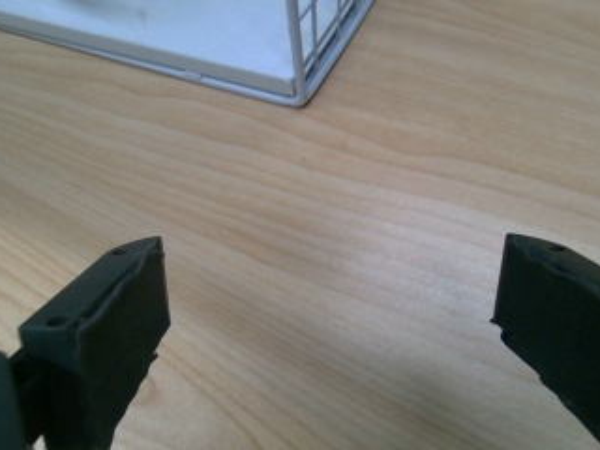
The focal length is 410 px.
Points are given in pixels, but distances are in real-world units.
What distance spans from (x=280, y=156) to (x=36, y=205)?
105 millimetres

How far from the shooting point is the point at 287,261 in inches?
5.80

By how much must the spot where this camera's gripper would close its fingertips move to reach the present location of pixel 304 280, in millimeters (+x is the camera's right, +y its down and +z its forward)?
(-6, 13, 31)

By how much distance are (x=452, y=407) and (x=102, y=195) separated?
0.501ft

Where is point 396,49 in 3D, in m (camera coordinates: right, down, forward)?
(0.048, -0.087, 0.202)

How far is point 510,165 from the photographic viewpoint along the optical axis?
161 mm

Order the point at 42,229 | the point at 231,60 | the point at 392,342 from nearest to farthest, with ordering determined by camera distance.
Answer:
the point at 392,342 → the point at 42,229 → the point at 231,60

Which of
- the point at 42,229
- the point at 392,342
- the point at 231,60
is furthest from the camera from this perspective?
the point at 231,60

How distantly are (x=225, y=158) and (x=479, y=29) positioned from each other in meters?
0.144

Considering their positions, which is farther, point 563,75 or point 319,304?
point 563,75

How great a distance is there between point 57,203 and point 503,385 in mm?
179

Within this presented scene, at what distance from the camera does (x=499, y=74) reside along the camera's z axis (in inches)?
7.37

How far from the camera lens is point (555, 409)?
4.58 inches

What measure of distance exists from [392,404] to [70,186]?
0.154 meters

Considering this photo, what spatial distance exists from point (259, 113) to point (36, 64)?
0.448 ft

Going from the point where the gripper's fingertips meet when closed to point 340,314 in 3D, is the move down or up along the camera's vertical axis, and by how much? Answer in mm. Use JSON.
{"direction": "down", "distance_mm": 23}

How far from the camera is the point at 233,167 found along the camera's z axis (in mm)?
172

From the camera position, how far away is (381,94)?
18.7 cm

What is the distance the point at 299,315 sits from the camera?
13.7 cm

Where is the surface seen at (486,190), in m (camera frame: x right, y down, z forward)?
(0.071, -0.013, 0.156)

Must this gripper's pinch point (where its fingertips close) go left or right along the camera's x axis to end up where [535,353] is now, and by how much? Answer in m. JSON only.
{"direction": "right", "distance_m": 0.039}

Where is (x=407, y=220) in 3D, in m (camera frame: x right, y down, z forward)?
(0.040, -0.002, 0.152)

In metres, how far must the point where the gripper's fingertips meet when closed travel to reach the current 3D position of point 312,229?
0.041

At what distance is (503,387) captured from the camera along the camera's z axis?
4.73 inches

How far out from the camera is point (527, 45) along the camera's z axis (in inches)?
7.69

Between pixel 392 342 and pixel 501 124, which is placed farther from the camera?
pixel 501 124
